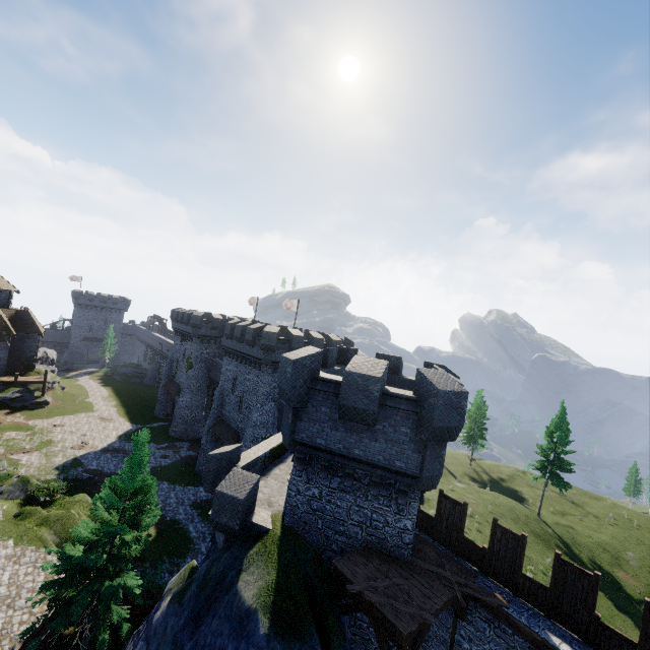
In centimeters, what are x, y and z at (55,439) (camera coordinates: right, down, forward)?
(-3124, 1324, 3766)

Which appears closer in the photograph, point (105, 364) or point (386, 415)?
point (386, 415)

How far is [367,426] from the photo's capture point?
11.7m

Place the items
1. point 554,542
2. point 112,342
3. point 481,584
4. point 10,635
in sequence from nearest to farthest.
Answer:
point 481,584, point 10,635, point 554,542, point 112,342

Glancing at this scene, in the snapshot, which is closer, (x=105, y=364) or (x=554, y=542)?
(x=554, y=542)

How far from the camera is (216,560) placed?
13.1m

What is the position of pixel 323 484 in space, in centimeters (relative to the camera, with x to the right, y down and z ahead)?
(-6, 622, 1263)

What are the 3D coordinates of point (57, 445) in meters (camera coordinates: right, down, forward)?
(-29.90, 13.45, 36.31)

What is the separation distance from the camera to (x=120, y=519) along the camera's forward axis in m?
16.3

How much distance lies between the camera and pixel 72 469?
31.9 metres

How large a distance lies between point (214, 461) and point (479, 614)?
12.2 m

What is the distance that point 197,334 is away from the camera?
4506cm

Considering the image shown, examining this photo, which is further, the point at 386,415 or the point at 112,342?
the point at 112,342

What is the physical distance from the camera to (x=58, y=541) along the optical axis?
20.5 metres

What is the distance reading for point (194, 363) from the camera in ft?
150

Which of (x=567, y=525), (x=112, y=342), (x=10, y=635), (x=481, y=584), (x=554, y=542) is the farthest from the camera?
(x=112, y=342)

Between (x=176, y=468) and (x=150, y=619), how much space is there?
81.0 feet

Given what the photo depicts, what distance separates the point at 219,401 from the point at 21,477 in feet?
54.4

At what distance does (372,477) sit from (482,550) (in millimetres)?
4756

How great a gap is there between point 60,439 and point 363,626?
1633 inches

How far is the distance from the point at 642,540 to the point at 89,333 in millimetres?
108617

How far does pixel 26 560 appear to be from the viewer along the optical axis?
18812 mm

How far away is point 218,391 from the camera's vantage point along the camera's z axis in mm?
36688
